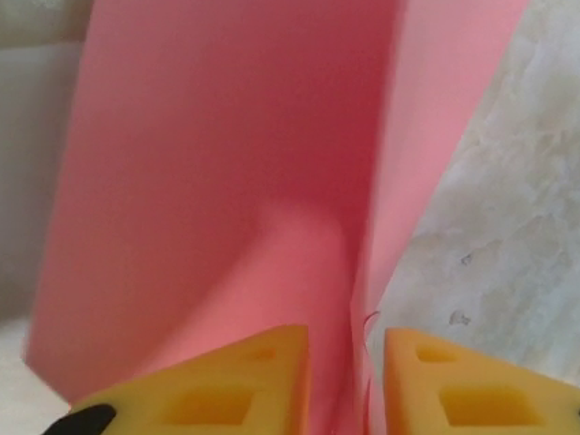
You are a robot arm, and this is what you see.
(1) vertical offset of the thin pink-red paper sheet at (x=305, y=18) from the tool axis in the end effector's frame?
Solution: 5.0 cm up
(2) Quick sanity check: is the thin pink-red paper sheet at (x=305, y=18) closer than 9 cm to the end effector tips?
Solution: Yep
